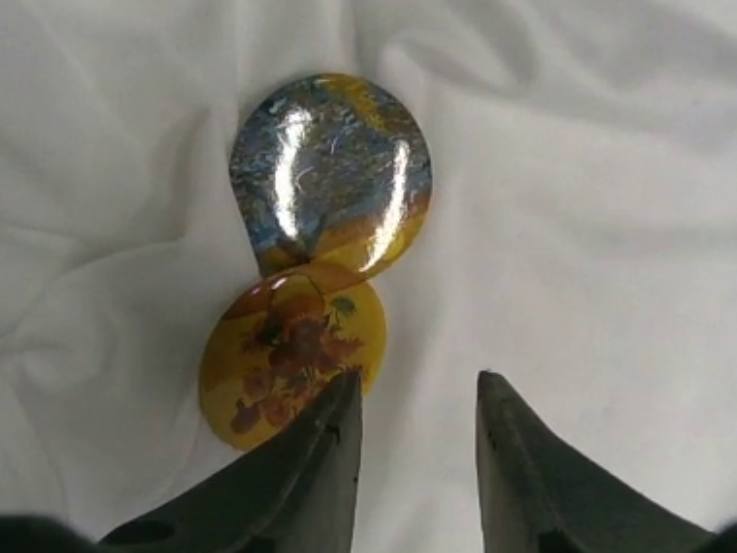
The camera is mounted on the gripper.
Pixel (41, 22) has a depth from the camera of 14cm.
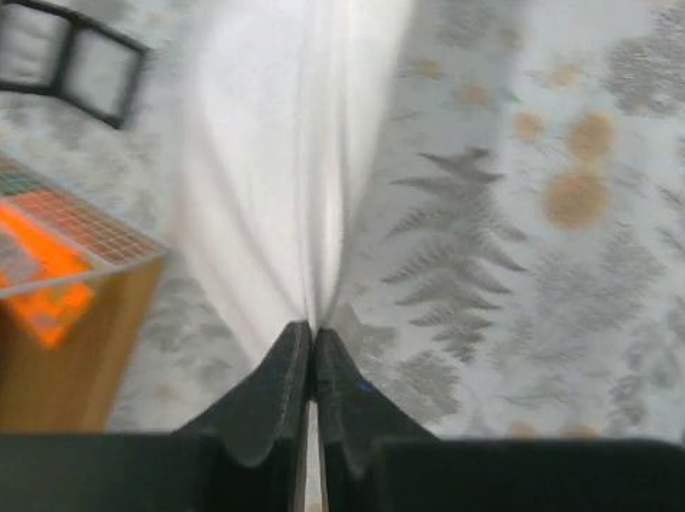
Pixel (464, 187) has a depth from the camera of 39cm.
